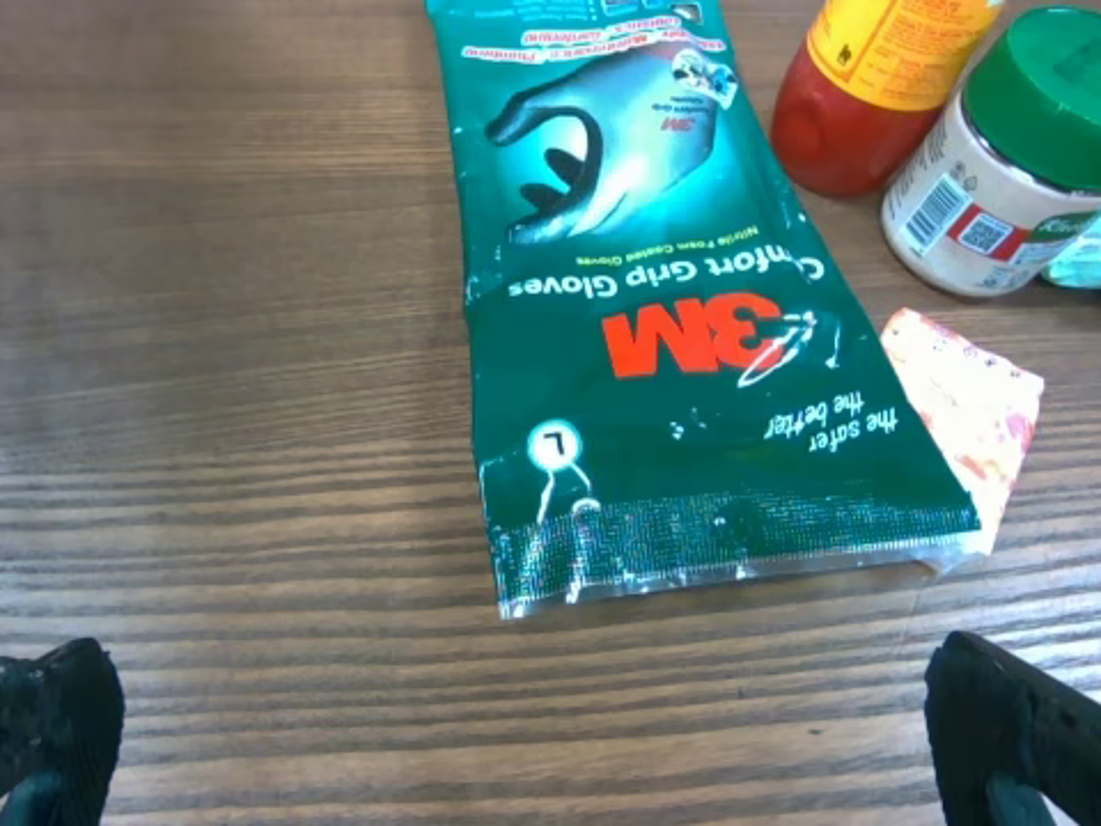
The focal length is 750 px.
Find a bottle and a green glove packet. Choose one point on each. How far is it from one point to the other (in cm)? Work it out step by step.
Bottle: pixel (1076, 104), depth ≈ 23.1 cm
Green glove packet: pixel (705, 448), depth ≈ 22.0 cm
Gap across the image ≈ 16.1 cm
Depth gap = 23.1 − 22.0 = 1.1 cm
Straight-line distance = √(gap across the image² + depth gap²) = √(16.1² + 1.1²) = 16.1 cm
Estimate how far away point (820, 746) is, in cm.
21.1
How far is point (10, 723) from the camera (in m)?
0.07
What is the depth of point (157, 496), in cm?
22.5
